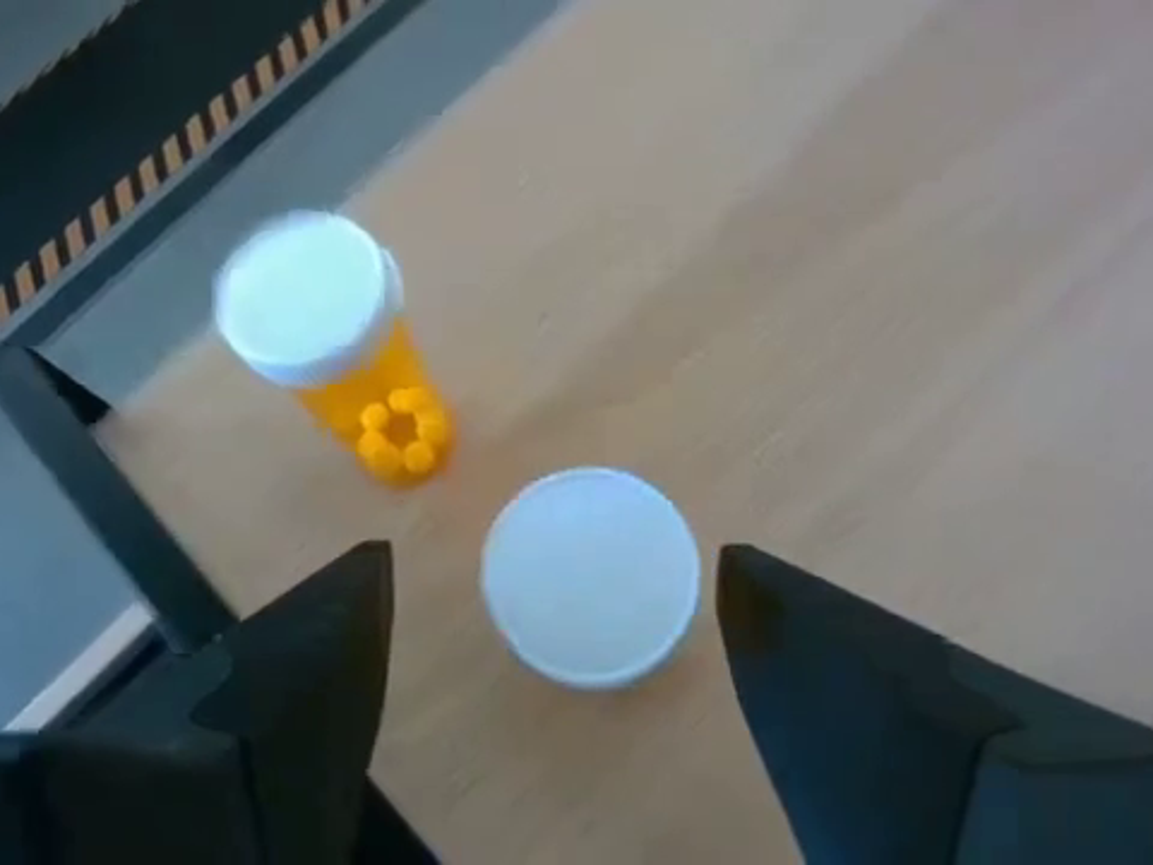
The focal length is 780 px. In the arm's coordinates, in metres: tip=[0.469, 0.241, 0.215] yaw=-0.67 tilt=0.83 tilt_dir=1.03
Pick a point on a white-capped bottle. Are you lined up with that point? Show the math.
White-capped bottle: pixel (589, 573)
Spot straight below the gripper: (558, 575)
Error right in the picture ~ 0.004 m
Error up in the picture ~ -0.005 m
Picture right, in the arm's axes = (cos(yaw), sin(yaw)) = (cos(-0.67), sin(-0.67)) = (0.784, -0.621)
Picture up, in the arm's axes = (-sin(yaw), cos(yaw)) = (0.621, 0.784)
Move = error right * picture right + error up * picture up = 0.004 * (0.784, -0.621) + (-0.005) * (0.621, 0.784) = (0.000, -0.006) m
New position = tip + move = (0.469, 0.241) + (0.000, -0.006) = (0.469, 0.235) m
Length of the move = sqrt(0.000**2 + (-0.006)**2) = 0.006 m
Lined up (within 0.02 m)? 0.006 < 0.02, so yes
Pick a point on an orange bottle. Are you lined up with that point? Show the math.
Orange bottle: pixel (332, 337)
Spot straight below the gripper: (558, 575)
Error right in the picture ~ -0.029 m
Error up in the picture ~ 0.028 m
Picture right, in the arm's axes = (cos(yaw), sin(yaw)) = (cos(-0.67), sin(-0.67)) = (0.784, -0.621)
Picture up, in the arm's axes = (-sin(yaw), cos(yaw)) = (0.621, 0.784)
Move = error right * picture right + error up * picture up = -0.029 * (0.784, -0.621) + 0.028 * (0.621, 0.784) = (-0.005, 0.040) m
New position = tip + move = (0.469, 0.241) + (-0.005, 0.040) = (0.464, 0.281) m
Length of the move = sqrt((-0.005)**2 + 0.040**2) = 0.040 m
Lined up (within 0.02 m)? 0.040 >= 0.02, so no
